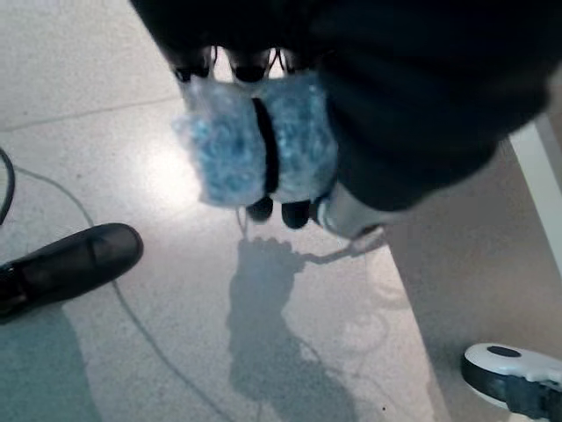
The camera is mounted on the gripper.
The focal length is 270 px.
Check which of the spot at (363, 51) and the spot at (73, 98) is farther from the camera. Answer in JSON.
Answer:
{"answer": "spot at (73, 98)"}
Between the spot at (123, 399) and the spot at (151, 46), which is nearer the lens? Answer in JSON.
Answer:
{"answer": "spot at (123, 399)"}
Next: depth of the spot at (395, 391) minus depth of the spot at (426, 123). In cm, please. Answer in JSON.
Answer:
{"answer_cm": 33.7}
Using depth, how far is the spot at (151, 46) from the spot at (426, 123)? In cm, please. Answer in JSON.
Answer:
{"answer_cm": 46.5}
How far off is the spot at (79, 152) from whoever took this picture? In cm, please. Answer in JSON.
Answer:
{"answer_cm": 36.2}
If you measured straight from the spot at (79, 152) to the spot at (395, 391) with a ruler, what would you get? In cm, please. Answer in JSON.
Answer:
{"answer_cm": 55.3}
